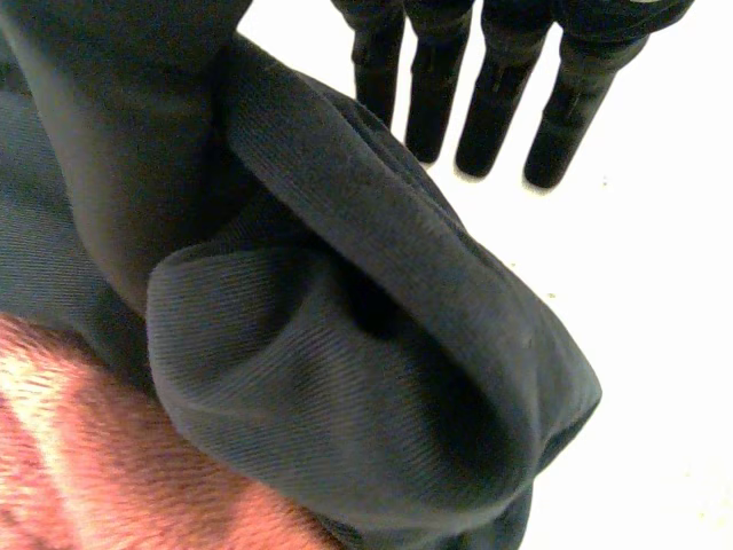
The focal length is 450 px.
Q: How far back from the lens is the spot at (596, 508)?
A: 465 mm
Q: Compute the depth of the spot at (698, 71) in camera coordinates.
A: 512 mm
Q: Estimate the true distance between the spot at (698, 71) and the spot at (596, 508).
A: 498 mm
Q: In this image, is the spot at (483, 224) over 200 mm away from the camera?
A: yes
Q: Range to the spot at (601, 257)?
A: 499 mm
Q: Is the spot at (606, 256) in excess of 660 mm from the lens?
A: no
